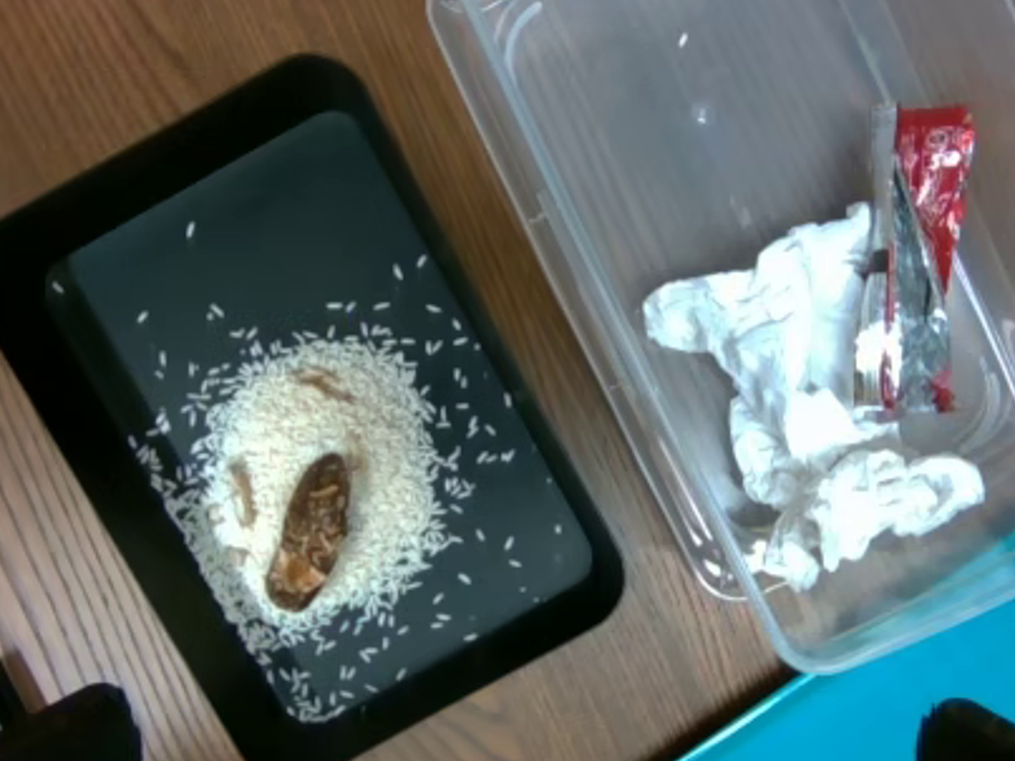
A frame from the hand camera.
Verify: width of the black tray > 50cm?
Nope.
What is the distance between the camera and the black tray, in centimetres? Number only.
36.8
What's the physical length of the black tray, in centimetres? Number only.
28.2
